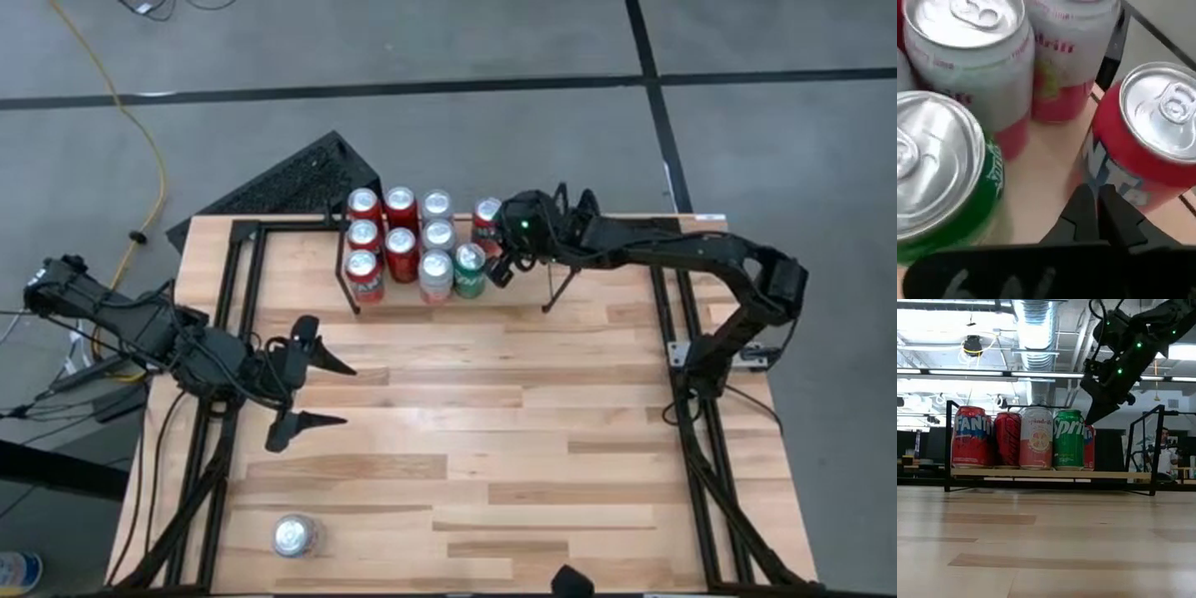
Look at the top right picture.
The distance from the green can at column 901, row 173 to the red can at column 1167, row 132 is 11.2 centimetres.
Seen from the camera, of the green can at column 901, row 173 and the red can at column 1167, row 132 the further one is the red can.
Along the camera's viewing axis, the point at column 942, row 127 is 10.5 centimetres out.
The point at column 963, row 121 lies at a distance from the point at column 1096, row 58 of about 12.1 centimetres.
Checking the point at column 1096, row 58 against the point at column 963, row 121, the farther from the camera turns out to be the point at column 1096, row 58.
The distance from the point at column 1195, row 234 to the point at column 942, row 127 is 24.1 centimetres.
